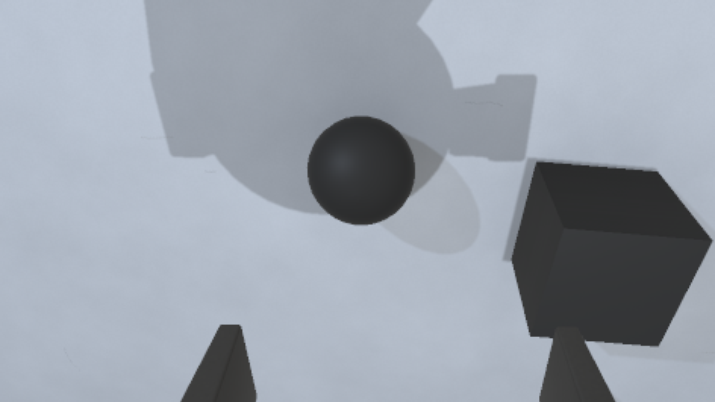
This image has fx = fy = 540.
Q1. is the block more right than the gripper fingers
A1. Yes.

Q2. Is it a move to the right to line the TCP up with the ball?
A2. No.

Q3. How far to the side of the end effector does the spot at pixel <53, 53> lie?
A3. Left: 5.0 inches.

Q4. Tell me the along-axis distance from the gripper's tips to the block.
A4. 2.7 inches.

Q5. How far are the fingers' ends from the spot at pixel <124, 285>?
A5. 7.8 inches.

Q6. How big is the gap between the gripper tips and the spot at pixel <20, 181>?
A6. 8.0 inches.

